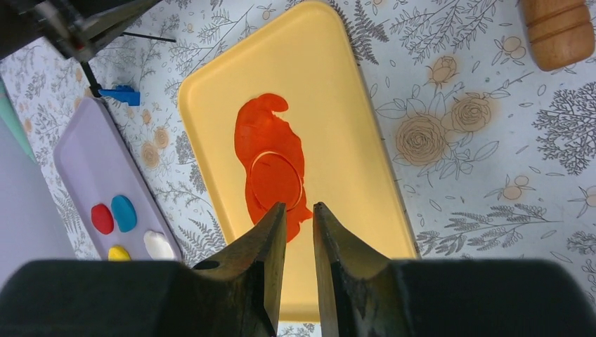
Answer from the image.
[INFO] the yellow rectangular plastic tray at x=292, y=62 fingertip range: 18.7 centimetres
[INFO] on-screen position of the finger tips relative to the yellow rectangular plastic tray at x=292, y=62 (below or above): below
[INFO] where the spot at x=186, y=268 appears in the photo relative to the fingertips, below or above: below
